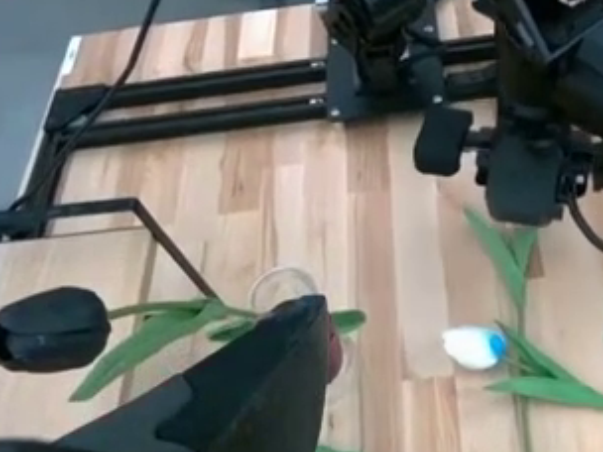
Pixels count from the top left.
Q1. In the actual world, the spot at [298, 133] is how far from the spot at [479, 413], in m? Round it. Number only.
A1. 0.35

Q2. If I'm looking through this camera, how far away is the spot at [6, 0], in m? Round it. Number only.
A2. 2.50

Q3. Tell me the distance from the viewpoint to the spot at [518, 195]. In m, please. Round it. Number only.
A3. 0.43

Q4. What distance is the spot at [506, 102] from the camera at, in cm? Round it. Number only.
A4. 43

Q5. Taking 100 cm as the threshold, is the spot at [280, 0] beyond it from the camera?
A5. yes

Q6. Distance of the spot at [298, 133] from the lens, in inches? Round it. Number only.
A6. 27

